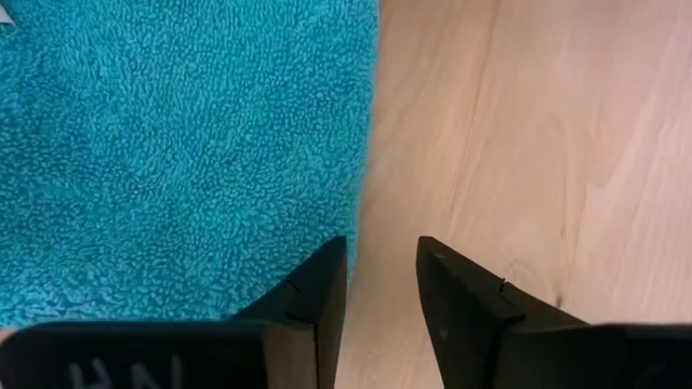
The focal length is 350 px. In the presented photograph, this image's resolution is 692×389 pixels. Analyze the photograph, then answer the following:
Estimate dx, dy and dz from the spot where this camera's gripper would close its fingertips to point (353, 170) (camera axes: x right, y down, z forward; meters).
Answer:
(-0.009, -0.028, 0.005)

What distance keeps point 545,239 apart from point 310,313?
99 millimetres

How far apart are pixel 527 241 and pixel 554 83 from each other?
6.0 cm

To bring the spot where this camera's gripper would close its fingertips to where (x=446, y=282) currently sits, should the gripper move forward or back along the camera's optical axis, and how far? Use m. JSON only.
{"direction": "back", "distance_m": 0.029}

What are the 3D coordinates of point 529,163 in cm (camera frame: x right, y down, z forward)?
(6.5, -1.2, 12.7)

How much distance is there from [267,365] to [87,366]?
0.018m

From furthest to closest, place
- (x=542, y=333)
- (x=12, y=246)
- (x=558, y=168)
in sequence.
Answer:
(x=558, y=168), (x=12, y=246), (x=542, y=333)

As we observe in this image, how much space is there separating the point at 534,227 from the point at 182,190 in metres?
0.121

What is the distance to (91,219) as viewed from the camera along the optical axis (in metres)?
0.108

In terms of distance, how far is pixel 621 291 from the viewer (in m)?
0.124

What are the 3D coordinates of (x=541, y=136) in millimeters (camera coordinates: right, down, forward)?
(70, -22, 127)

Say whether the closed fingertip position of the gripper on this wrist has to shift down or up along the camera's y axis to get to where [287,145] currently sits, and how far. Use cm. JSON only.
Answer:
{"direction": "up", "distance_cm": 3.6}

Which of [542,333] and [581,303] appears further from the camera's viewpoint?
[581,303]

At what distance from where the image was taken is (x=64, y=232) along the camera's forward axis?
107 millimetres

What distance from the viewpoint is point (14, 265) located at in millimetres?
104

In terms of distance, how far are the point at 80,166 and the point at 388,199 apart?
0.100 meters

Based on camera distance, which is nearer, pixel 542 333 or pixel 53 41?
pixel 542 333

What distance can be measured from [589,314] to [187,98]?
15.7 centimetres

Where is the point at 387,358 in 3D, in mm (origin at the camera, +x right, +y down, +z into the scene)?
(13, 55, 119)

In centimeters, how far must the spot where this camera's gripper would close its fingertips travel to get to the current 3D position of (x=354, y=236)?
1.2

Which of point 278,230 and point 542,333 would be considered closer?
point 542,333

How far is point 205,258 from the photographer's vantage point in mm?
109

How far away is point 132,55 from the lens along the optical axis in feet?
0.372

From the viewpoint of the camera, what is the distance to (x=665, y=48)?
0.434ft

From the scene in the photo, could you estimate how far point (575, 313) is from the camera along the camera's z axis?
0.123 metres

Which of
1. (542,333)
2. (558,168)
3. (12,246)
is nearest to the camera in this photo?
(542,333)

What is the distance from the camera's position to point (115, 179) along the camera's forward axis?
0.110m
